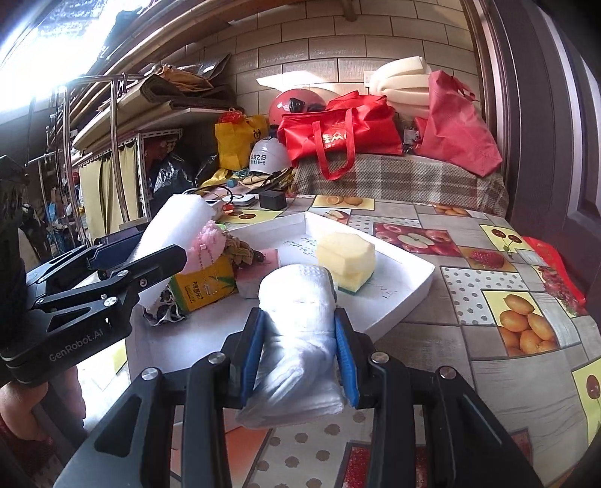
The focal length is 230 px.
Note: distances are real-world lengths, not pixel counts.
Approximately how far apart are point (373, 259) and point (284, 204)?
369 mm

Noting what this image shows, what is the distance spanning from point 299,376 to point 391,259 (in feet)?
0.746

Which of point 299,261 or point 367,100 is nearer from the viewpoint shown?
point 299,261

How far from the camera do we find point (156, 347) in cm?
18.8

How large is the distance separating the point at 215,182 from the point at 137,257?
87.4 cm

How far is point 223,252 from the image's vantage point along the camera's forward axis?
0.776ft

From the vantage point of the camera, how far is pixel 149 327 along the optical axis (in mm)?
210

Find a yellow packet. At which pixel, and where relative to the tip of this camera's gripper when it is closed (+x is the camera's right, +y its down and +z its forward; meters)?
(204, 287), offset (-0.102, -0.001, 0.108)

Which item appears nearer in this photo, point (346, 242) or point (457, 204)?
point (346, 242)

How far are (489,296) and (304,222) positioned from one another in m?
0.325

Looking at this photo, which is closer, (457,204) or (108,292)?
(108,292)

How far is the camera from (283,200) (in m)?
0.574

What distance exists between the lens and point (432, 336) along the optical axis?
193 mm

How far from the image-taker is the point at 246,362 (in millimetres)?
79

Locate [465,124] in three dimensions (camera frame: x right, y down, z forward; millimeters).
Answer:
(509, -396, 477)

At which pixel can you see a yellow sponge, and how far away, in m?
(346, 258), 0.232 m

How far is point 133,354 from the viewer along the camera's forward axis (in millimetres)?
146

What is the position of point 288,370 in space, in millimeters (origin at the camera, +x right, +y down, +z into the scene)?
(-4, 47, 87)

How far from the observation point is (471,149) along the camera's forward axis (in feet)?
1.577

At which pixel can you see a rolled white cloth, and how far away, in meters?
(296, 326), 0.106 meters
